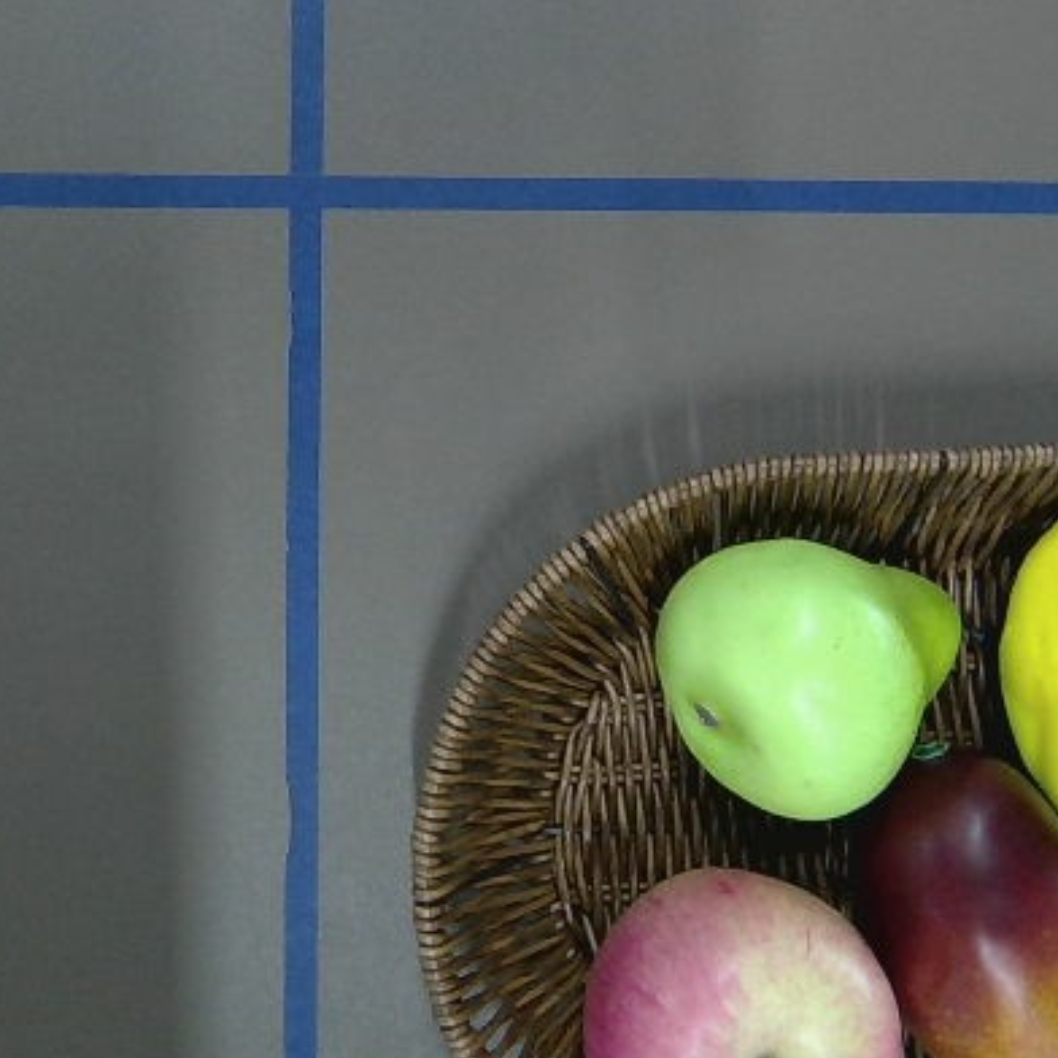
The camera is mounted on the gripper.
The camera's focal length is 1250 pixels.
**Question:** Compute the depth of the green pear in camera coordinates. No need to be exact. Use a full sentence.
**Answer:** The distance between the lens and the green pear is 32 cm.

**Question:** How much is the width of the green pear? No need to be exact. Use a full sentence.
**Answer:** The width of the green pear is 7 cm.

**Question:** What is the distance between the camera and the wicker basket? No need to be exact. Use a full sentence.
**Answer:** The picture puts the wicker basket at a depth of 38 cm.

**Question:** If you measured straight from the green pear @ (805, 651) to the wicker basket @ (565, 800) with a ruler, what would you get? No need to be exact. Use a full sentence.
**Answer:** The wicker basket @ (565, 800) lies at a distance from the green pear @ (805, 651) of about 10 cm.

